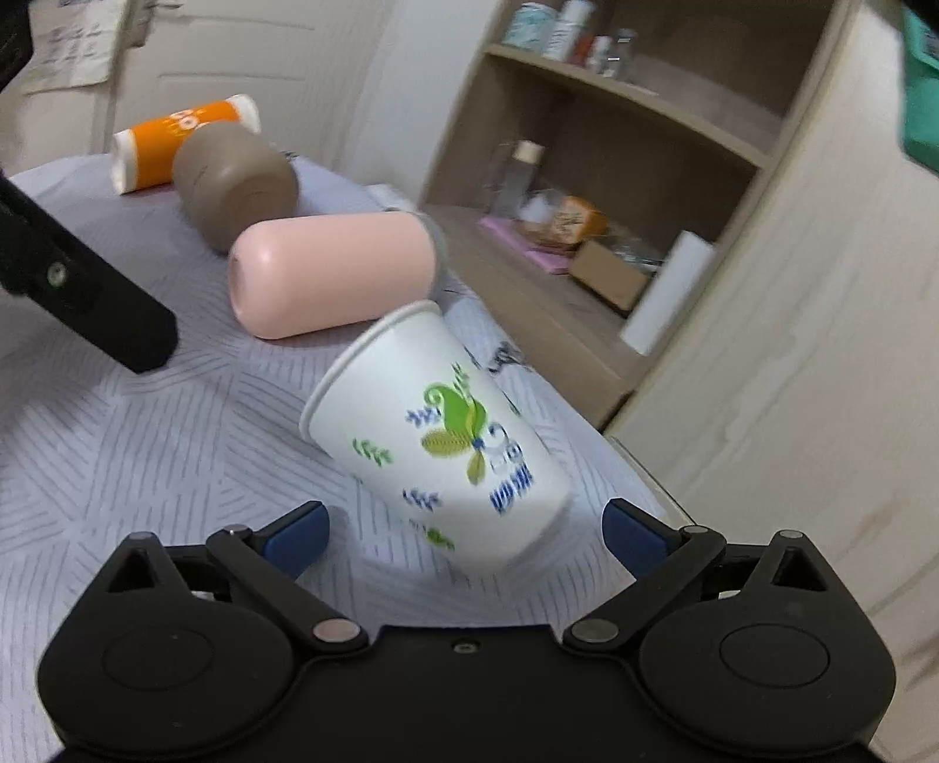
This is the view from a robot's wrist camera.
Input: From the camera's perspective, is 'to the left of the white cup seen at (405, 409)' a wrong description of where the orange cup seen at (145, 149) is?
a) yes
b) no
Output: b) no
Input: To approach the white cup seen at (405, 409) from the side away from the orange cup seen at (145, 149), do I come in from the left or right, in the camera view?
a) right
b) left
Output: a) right
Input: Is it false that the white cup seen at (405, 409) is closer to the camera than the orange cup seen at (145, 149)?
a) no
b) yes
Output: a) no
